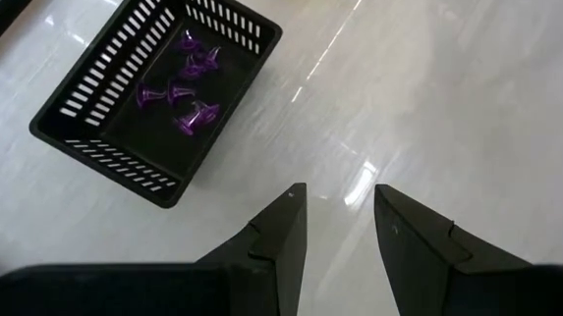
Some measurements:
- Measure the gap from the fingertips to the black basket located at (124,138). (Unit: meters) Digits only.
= 0.230
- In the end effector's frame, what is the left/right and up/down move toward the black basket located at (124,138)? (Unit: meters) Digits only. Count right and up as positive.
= [-0.169, -0.032]
